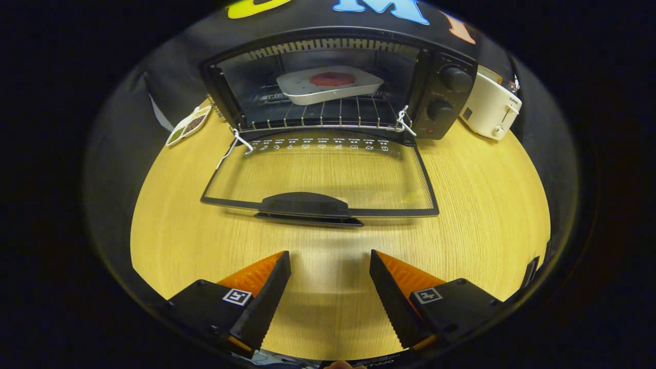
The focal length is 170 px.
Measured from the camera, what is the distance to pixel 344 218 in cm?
14.3

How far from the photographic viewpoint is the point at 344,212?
0.463ft

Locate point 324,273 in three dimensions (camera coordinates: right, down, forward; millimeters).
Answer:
(-8, 104, 151)

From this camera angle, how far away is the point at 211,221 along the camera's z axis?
0.188 metres

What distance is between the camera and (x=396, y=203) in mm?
185

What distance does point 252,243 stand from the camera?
0.566ft

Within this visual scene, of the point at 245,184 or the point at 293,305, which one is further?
the point at 245,184

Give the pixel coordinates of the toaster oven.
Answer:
[339,87]

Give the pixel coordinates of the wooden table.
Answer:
[477, 205]

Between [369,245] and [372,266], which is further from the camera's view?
[369,245]

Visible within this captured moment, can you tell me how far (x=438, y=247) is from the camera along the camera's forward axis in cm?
15.3

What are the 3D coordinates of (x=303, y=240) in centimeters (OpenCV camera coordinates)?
(-3.2, 6.8, 17.4)

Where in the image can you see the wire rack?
(318,116)

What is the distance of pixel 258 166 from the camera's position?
223 mm

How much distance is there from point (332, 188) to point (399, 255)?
120 mm

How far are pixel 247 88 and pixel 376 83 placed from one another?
8.44 inches

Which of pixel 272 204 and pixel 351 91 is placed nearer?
pixel 272 204

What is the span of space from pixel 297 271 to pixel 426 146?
0.278 metres

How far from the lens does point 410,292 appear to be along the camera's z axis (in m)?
0.068

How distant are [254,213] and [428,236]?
0.216m
